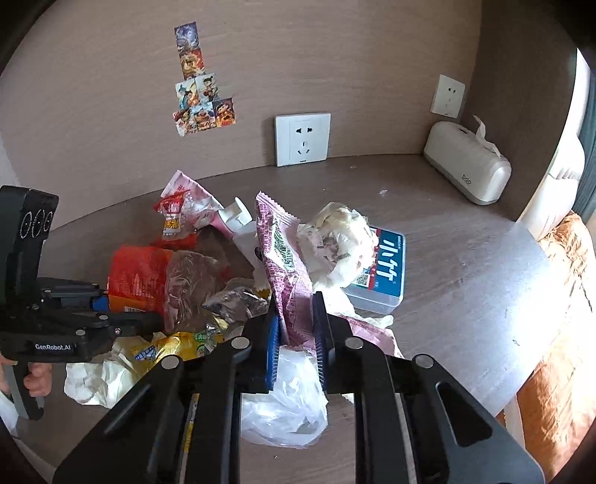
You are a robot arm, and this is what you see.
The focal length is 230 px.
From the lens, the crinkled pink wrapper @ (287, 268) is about 0.13 meters away.
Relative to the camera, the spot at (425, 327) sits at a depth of 0.18 meters.
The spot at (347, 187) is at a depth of 0.32 meters.
